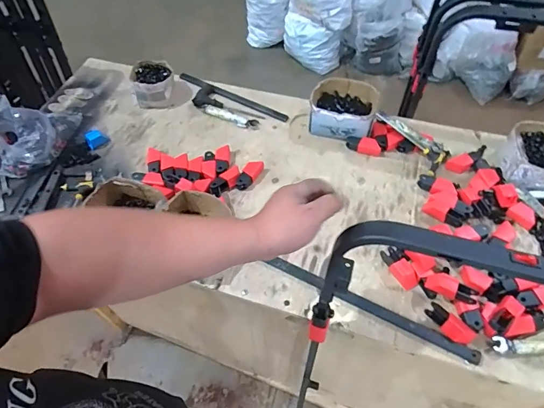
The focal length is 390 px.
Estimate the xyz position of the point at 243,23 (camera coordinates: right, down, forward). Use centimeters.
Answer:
(-19.0, -118.4, 254.2)

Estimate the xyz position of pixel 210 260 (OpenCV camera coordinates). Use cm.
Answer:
(-6.7, 6.2, 41.9)

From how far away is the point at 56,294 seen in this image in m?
0.352

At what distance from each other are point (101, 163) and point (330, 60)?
1886 millimetres

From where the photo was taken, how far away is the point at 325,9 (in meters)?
2.238

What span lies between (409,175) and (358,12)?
5.675 ft

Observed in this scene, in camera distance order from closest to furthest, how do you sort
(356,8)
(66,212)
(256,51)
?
1. (66,212)
2. (356,8)
3. (256,51)

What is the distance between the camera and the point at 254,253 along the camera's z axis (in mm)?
439

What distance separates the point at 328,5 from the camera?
7.280 ft

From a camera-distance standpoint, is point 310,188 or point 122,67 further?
point 122,67

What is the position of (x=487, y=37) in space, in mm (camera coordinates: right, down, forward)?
(1231, -951, 2263)

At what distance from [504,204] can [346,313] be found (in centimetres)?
43.5

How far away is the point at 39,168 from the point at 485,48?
2.400m

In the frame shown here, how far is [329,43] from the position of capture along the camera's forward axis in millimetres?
2339

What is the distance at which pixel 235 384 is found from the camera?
1335mm

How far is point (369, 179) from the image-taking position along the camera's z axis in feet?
3.035

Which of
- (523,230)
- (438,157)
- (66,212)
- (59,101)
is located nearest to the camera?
(66,212)

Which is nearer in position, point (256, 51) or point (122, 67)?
point (122, 67)

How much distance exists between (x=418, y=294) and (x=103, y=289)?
23.05 inches

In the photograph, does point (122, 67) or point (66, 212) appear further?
point (122, 67)

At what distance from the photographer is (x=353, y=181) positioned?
918 millimetres

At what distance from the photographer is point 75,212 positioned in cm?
37.2

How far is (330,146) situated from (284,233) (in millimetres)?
596
